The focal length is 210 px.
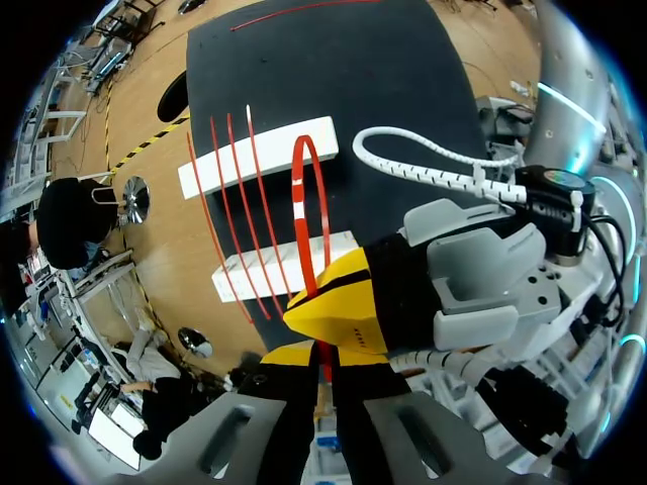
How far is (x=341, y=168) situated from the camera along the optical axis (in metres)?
0.41

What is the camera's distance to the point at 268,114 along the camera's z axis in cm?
36.8

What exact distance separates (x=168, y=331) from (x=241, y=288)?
6.286ft

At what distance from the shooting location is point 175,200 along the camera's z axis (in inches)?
44.56

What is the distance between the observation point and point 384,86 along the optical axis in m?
0.35

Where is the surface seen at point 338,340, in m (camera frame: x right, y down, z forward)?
(0.004, 0.039, 0.087)

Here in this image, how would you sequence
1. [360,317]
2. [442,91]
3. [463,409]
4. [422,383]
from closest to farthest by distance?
[360,317] < [442,91] < [463,409] < [422,383]

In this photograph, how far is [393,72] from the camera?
337mm

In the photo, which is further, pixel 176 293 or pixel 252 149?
pixel 176 293

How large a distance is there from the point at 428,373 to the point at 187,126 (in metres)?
2.76

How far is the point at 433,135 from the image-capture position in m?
0.39

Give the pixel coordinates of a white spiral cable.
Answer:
[435,167]

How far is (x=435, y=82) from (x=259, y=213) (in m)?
0.52

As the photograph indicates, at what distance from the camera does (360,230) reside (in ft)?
1.50

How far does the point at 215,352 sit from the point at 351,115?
1989mm

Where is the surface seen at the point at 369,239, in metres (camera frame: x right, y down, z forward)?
(0.091, -0.022, 0.467)

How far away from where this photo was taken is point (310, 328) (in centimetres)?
9.2

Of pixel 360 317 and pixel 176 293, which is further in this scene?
pixel 176 293
